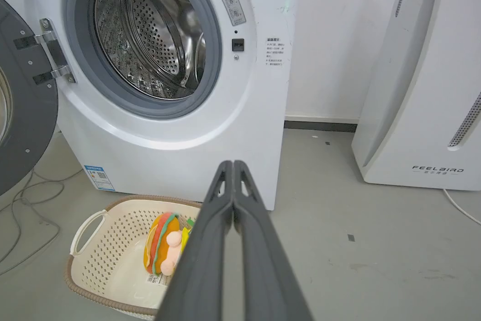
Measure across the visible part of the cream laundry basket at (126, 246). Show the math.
True size ≈ 24.8 cm
Endpoints: (102, 304), (148, 195)
Size in pixels = √((148 − 102)² + (304 − 195)²) = 118 px
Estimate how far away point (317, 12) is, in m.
0.770
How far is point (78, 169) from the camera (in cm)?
93.3
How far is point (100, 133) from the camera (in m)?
0.607
